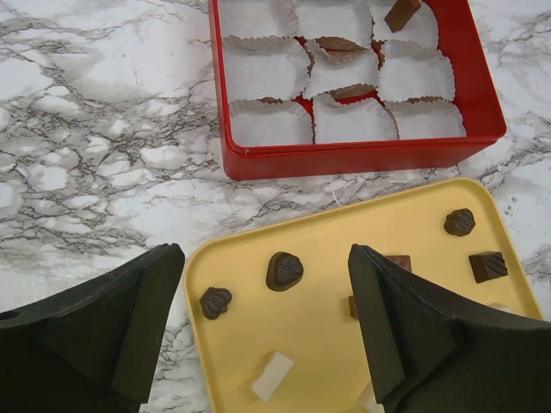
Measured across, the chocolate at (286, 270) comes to 29 millimeters.
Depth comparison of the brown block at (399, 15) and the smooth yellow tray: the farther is the brown block.
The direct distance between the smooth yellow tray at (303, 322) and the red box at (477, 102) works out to 266 millimeters.
